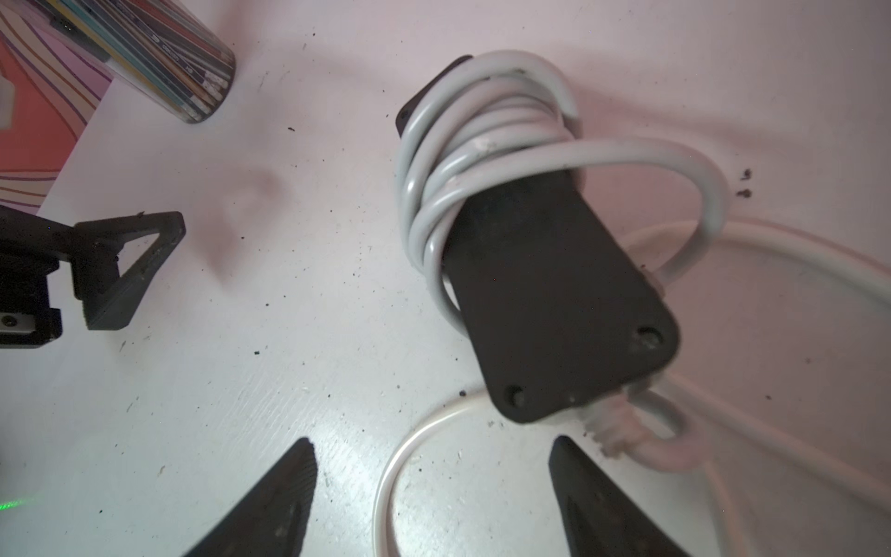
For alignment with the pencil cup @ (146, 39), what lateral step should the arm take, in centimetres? left 23.3 cm
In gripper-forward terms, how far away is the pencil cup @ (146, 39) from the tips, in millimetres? 243 mm
